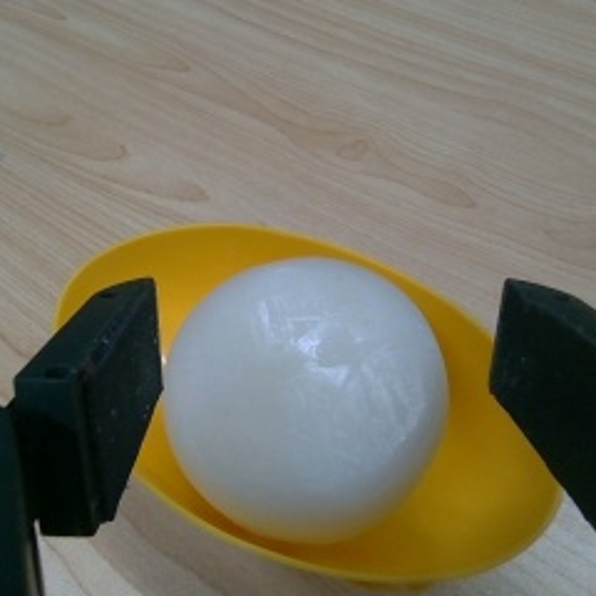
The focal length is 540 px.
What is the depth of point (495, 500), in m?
0.117
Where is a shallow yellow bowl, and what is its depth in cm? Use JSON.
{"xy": [478, 507], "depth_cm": 11.9}
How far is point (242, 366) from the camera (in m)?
0.117
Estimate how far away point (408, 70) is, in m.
0.266
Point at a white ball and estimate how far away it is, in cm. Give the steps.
Location: (306, 393)
Edge pixels: (206, 496), (406, 296)
Size in the image = sqrt((406 - 206)^2 + (496 - 296)^2) = 283 px
True size ≈ 6.3 cm
Distance = focal length * true size / size in the image = 540 * 6.3 / 283 = 12.0 cm
